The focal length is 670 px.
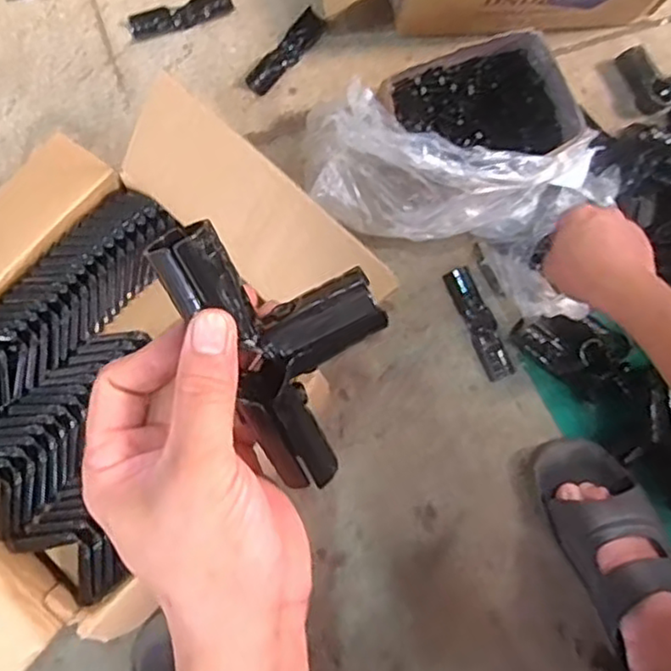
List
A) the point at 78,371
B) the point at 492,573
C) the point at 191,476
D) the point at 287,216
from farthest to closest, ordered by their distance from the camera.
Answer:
the point at 492,573 > the point at 78,371 > the point at 287,216 > the point at 191,476

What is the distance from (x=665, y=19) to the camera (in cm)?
83.6

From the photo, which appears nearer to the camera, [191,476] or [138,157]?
[191,476]

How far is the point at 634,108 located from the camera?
2.653 ft

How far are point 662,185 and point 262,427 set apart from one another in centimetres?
63.5

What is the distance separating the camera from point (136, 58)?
76.2 centimetres

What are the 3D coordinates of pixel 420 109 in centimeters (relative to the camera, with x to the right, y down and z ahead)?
(9.3, -25.4, 73.7)

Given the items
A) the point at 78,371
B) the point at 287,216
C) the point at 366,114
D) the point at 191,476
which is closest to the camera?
the point at 191,476

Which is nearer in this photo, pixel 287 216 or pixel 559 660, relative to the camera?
pixel 287 216

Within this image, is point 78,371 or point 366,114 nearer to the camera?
point 78,371

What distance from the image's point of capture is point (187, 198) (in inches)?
23.38

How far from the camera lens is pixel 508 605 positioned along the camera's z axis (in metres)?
0.758

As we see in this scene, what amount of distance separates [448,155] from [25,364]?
0.452 metres

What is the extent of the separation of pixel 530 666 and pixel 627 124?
60.8 centimetres

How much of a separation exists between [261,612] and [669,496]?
2.060 ft

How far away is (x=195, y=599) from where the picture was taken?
262 mm

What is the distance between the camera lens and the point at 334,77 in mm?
789

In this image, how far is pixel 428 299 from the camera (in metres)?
0.769

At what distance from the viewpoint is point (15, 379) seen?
2.000 ft

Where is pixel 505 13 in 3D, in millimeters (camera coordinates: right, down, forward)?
(193, -370, 751)

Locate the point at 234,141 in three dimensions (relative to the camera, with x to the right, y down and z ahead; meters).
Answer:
(-0.082, -0.158, 0.524)

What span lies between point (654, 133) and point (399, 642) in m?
0.624

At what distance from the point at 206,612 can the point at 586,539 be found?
1.822 ft
